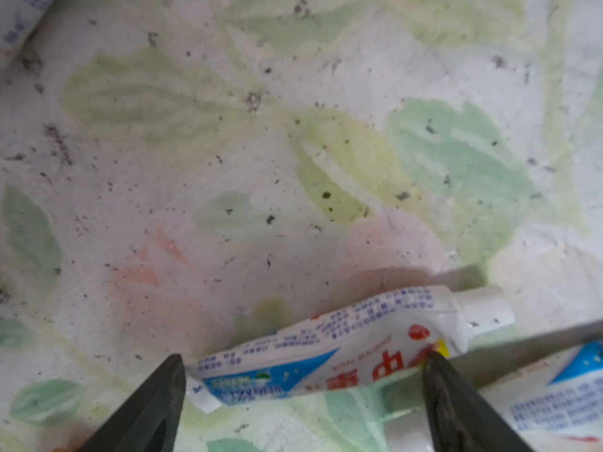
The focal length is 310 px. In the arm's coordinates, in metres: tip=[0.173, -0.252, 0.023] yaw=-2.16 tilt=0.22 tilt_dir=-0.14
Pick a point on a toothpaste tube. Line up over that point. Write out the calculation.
Toothpaste tube: pixel (329, 350)
Where the gripper would land: (307, 372)
Error right in the picture ~ 0.007 m
Error up in the picture ~ 0.008 m
Picture right, in the arm's axes = (cos(yaw), sin(yaw)) = (cos(-2.16), sin(-2.16)) = (-0.556, -0.831)
Picture up, in the arm's axes = (-sin(yaw), cos(yaw)) = (0.831, -0.556)
Move = error right * picture right + error up * picture up = 0.007 * (-0.556, -0.831) + 0.008 * (0.831, -0.556) = (0.003, -0.010) m
Target = tip + move = (0.173, -0.252) + (0.003, -0.010) = (0.176, -0.262) m
Length of the move = sqrt(0.003**2 + (-0.010)**2) = 0.010 m
Lined up to begin with (within 0.02 m)? 0.010 < 0.02, so yes
